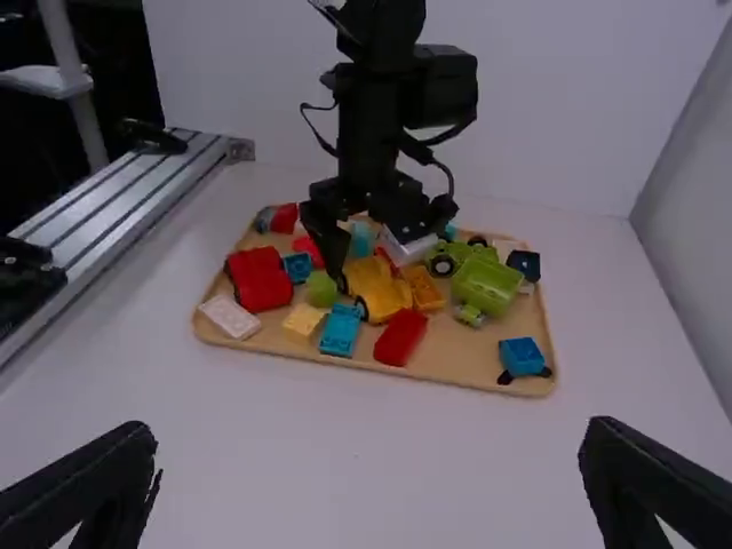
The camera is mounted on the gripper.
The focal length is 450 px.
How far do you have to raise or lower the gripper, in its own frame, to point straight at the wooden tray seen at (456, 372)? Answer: It's 0.205 m down in the gripper's frame.
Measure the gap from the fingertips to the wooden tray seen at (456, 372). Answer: Distance from the fingertips to the wooden tray seen at (456, 372): 0.367 m.
